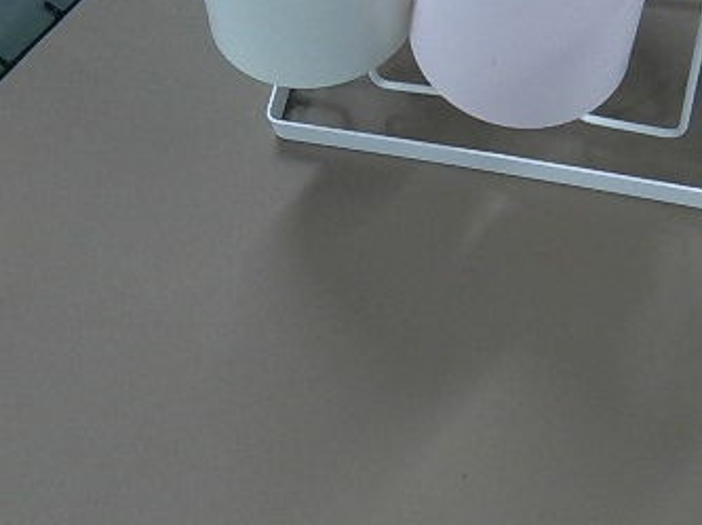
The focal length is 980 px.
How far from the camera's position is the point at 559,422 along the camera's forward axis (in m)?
0.366

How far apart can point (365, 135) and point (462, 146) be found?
0.041 meters

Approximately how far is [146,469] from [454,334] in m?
0.133

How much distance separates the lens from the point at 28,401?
41.2cm

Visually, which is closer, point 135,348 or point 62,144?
point 135,348

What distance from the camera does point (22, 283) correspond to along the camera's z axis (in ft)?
1.421

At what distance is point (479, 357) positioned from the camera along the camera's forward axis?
1.254 ft

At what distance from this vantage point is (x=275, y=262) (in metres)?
0.414

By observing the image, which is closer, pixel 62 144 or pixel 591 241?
pixel 591 241

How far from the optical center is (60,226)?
44.0 centimetres

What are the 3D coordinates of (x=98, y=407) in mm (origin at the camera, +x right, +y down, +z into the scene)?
(-102, 59, 405)

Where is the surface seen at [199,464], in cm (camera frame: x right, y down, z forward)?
(-6.0, 8.0, 38.8)

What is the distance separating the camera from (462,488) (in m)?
0.365

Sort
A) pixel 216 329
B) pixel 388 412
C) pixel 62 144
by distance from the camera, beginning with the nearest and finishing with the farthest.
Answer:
pixel 388 412 < pixel 216 329 < pixel 62 144

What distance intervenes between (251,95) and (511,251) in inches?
5.41

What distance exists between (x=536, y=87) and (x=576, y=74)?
1.3cm

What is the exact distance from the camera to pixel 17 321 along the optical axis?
427 mm

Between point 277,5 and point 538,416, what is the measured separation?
176 mm

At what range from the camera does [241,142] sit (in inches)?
17.25

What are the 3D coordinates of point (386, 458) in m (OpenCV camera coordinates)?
(0.014, 0.076, 0.375)

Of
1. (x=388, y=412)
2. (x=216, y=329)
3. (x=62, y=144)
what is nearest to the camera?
(x=388, y=412)

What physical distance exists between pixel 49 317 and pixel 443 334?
16.7 cm
